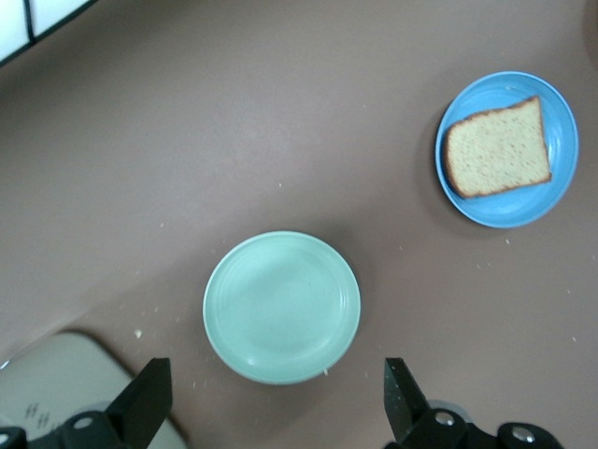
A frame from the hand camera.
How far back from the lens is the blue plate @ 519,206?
approximately 49.2 centimeters
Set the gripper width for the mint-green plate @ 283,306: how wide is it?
approximately 19.9 centimeters
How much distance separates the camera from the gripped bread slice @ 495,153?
approximately 46.8 centimeters
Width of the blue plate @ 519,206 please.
approximately 19.1 centimeters
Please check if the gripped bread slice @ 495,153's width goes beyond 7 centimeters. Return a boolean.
true
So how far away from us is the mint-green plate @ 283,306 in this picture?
approximately 47.6 centimeters
